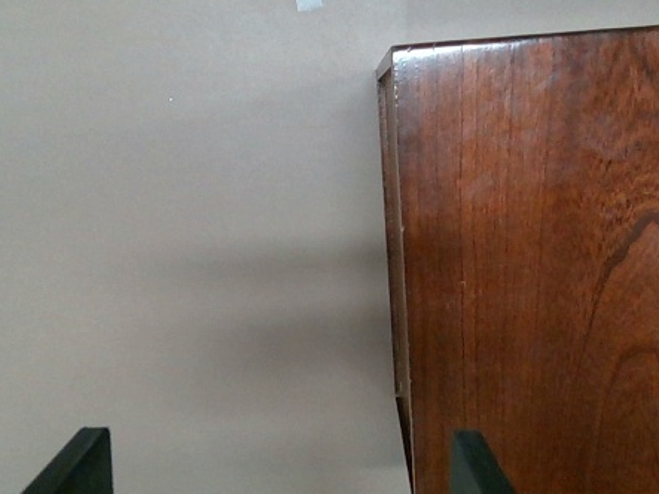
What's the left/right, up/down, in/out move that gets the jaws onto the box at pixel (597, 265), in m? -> right by 0.187 m, up by 0.019 m, forward by 0.203 m
